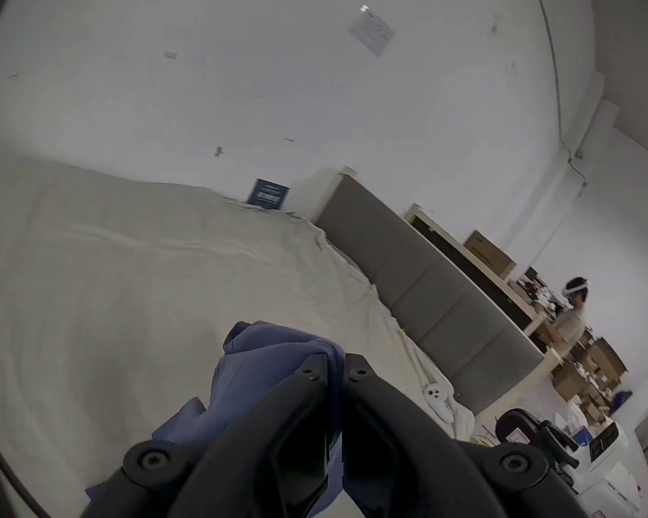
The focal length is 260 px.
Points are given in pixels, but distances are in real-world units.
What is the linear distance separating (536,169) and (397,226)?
3.62 meters

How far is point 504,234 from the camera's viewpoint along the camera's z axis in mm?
3636

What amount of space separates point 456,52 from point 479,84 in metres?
0.39

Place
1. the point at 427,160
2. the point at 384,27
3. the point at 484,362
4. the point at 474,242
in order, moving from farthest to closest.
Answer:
the point at 474,242
the point at 427,160
the point at 384,27
the point at 484,362

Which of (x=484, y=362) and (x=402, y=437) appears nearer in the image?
(x=402, y=437)

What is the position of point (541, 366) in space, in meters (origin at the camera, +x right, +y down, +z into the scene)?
(0.606, 0.318, 0.512)

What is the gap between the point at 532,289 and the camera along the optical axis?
377.1cm

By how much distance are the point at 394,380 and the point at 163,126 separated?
3.739 ft

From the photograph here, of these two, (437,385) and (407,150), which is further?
(407,150)

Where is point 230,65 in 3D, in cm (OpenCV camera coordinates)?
(-34.9, -69.1, 71.5)

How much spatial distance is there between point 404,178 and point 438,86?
2.105 ft

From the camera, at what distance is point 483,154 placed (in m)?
1.85

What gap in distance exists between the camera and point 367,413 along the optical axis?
0.07 m

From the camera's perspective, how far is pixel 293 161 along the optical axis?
1.14m

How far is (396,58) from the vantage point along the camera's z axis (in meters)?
0.96

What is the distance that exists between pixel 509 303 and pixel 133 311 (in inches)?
70.69

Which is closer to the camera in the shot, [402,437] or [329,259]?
[402,437]

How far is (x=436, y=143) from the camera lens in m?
1.50

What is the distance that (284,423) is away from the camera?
0.213ft

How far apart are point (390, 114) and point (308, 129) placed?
1.579 ft

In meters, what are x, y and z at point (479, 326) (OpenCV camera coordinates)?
(0.463, 0.209, 0.666)

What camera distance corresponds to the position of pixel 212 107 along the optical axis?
794mm

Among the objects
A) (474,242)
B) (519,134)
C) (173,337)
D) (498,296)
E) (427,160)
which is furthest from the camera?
(474,242)
